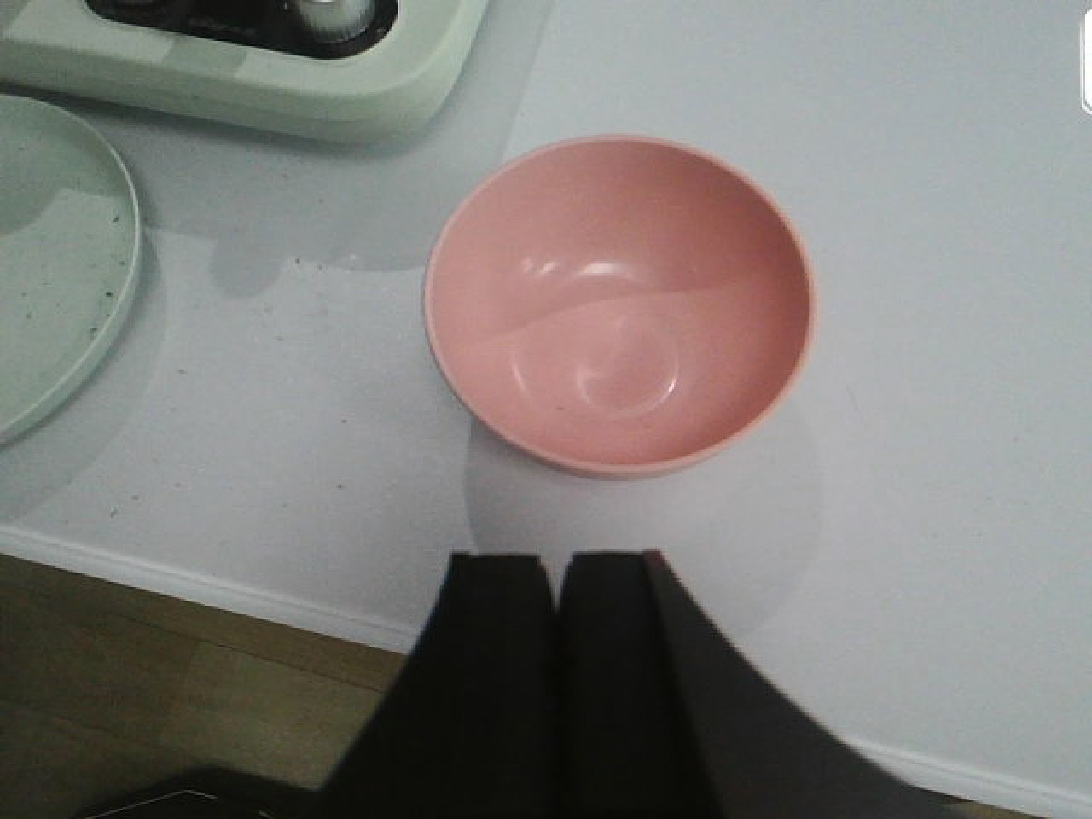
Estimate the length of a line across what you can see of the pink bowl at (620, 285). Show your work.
True span ~ 13.0 cm
Edges: (425, 306), (811, 306)
Apparent span = 811 - 425 = 386 px
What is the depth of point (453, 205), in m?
0.377
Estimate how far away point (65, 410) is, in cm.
33.5
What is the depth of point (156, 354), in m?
0.346
